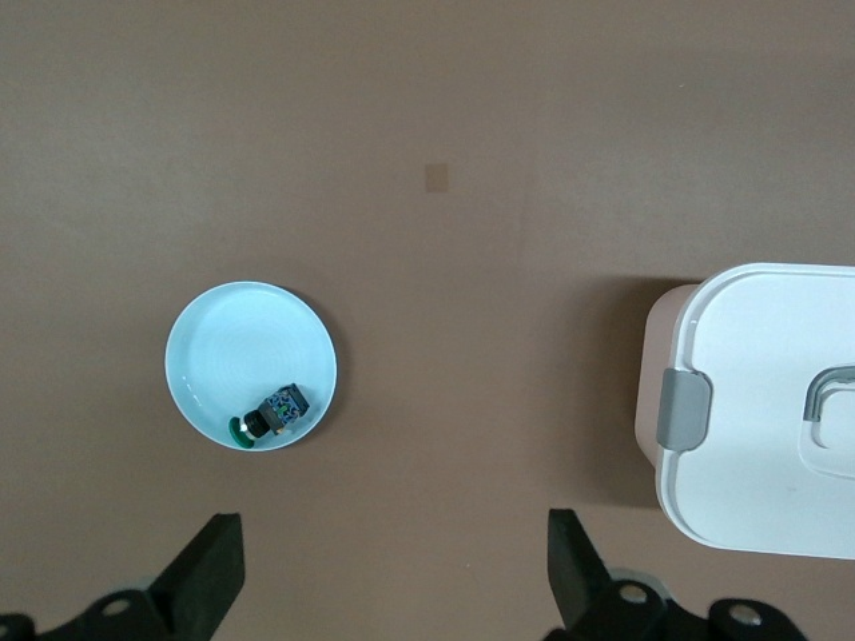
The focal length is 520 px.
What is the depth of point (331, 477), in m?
0.583
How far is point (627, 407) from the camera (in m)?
0.563
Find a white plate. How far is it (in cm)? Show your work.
Position in the image: (247, 339)
Endpoints: (166, 366), (335, 366)
Apparent span = 335 - 166 = 169 px
Physical span ≈ 18.6 cm
Depth = focal length * physical span / apparent span = 520 * 18.6 / 169 = 57.2 cm
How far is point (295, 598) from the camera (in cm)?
60.4
